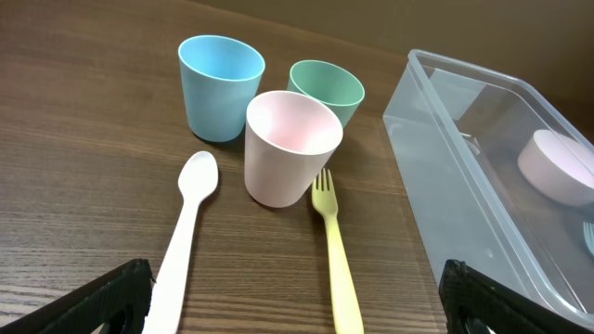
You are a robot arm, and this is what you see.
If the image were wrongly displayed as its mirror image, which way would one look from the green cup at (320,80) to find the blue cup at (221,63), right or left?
right
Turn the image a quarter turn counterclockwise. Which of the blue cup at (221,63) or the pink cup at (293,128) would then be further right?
the pink cup
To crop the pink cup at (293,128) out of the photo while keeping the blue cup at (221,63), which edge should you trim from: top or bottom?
bottom
